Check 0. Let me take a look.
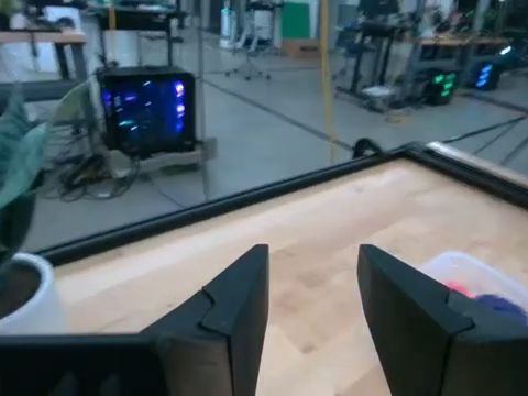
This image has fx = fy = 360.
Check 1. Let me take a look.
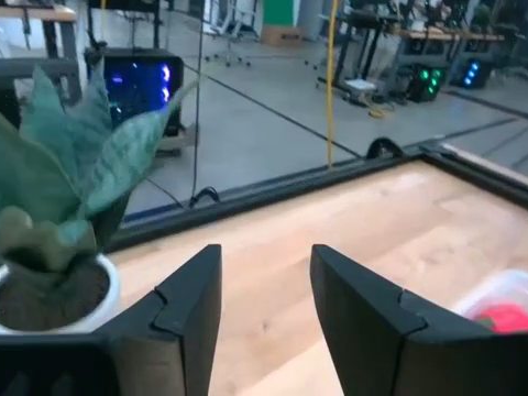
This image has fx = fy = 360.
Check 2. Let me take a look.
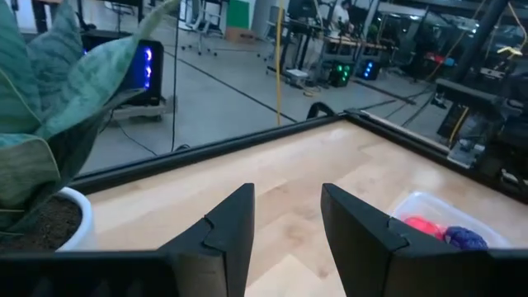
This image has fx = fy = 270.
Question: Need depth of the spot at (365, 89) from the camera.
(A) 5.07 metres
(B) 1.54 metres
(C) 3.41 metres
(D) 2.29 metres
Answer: A

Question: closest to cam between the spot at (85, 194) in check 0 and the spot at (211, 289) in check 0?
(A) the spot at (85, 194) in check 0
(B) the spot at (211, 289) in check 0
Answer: B

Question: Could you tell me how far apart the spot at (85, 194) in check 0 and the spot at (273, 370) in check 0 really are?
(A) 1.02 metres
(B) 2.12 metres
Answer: B

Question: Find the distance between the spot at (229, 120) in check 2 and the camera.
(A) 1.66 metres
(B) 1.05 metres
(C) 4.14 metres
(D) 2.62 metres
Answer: D

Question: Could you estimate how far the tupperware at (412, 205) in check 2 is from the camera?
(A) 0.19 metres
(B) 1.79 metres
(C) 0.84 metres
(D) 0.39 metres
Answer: D

